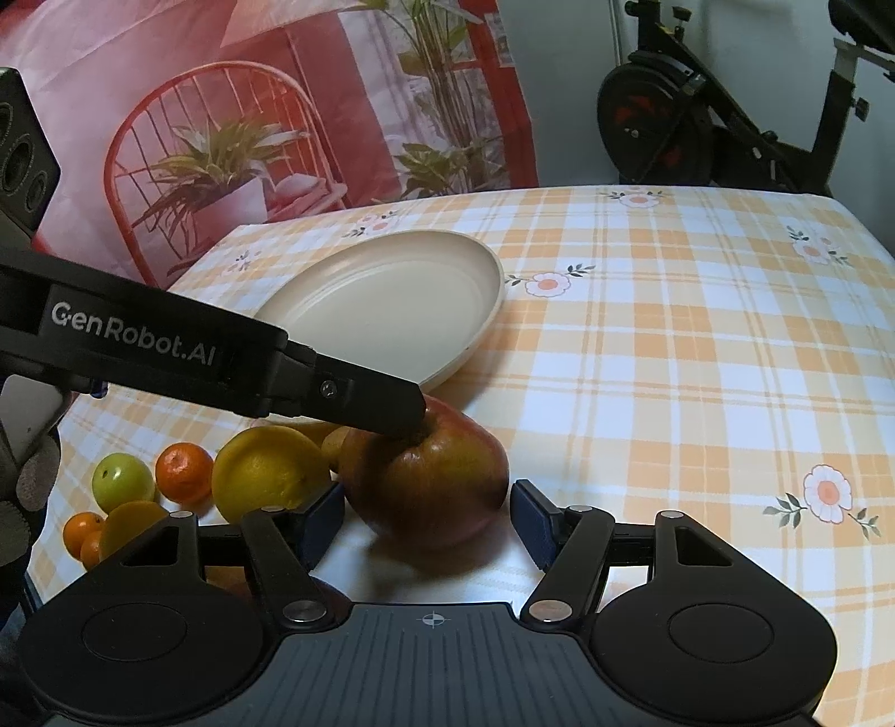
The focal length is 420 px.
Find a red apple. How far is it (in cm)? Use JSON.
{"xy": [427, 490], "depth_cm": 12.4}
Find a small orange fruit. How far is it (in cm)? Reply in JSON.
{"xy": [184, 465], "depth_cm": 21.2}
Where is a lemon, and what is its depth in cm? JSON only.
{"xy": [268, 465], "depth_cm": 16.9}
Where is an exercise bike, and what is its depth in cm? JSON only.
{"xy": [657, 102], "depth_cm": 83.3}
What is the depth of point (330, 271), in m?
0.33
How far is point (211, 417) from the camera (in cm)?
28.2
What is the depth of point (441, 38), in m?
0.64
